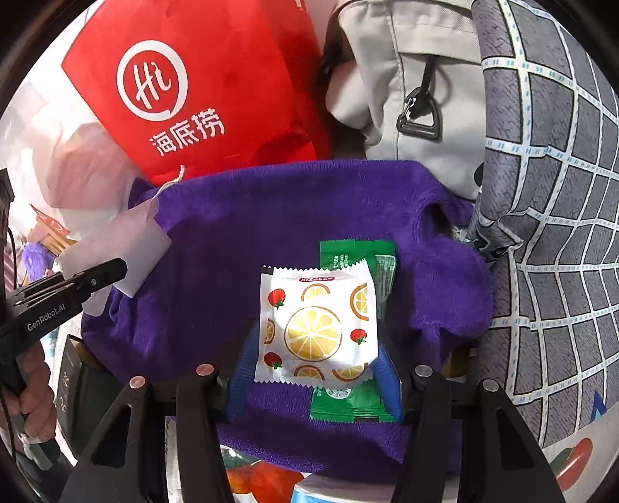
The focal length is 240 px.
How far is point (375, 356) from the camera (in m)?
0.09
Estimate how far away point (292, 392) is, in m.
0.13
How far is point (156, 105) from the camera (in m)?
0.14
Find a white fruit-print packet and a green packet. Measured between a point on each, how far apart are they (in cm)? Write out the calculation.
White fruit-print packet: pixel (317, 315), depth ~ 10.9 cm
Green packet: pixel (359, 404), depth ~ 11.4 cm
Offset across the image ~ 5.9 cm
Depth offset = 11.4 - 10.9 = 0.5 cm
Distance = sqrt(offset across the image**2 + depth offset**2) = sqrt(5.9**2 + 0.5**2) = 5.9 cm
